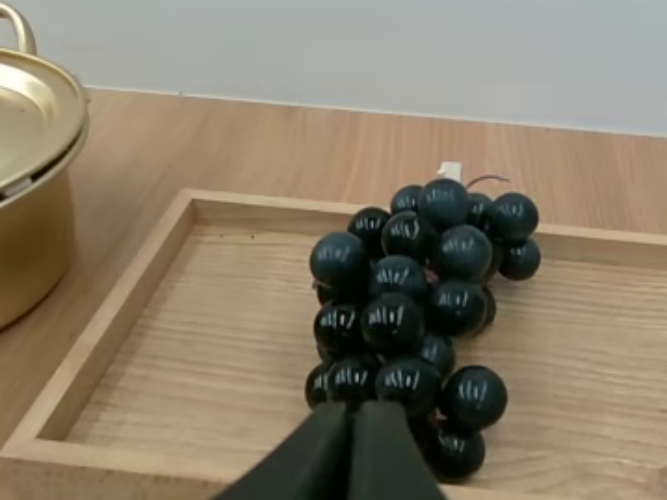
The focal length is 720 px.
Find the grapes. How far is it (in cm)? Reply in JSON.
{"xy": [398, 320], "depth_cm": 23.3}
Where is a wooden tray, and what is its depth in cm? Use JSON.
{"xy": [621, 411], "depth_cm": 27.5}
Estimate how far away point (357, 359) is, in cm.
24.0
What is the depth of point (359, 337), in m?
0.245
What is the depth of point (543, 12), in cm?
43.9
